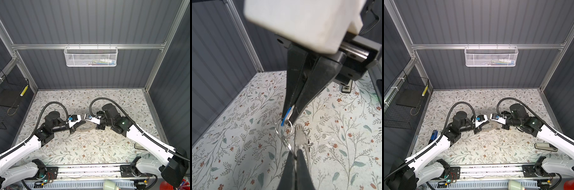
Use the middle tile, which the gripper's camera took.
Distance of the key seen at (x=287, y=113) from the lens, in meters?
The depth is 0.118 m.

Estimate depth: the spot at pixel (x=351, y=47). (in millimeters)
About 92 mm from the camera.

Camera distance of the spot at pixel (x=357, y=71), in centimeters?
Looks like 11.1 cm.

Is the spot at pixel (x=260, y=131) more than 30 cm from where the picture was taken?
yes

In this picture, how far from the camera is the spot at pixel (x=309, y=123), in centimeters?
It's 38.8 cm away.

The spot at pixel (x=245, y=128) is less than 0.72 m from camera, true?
yes

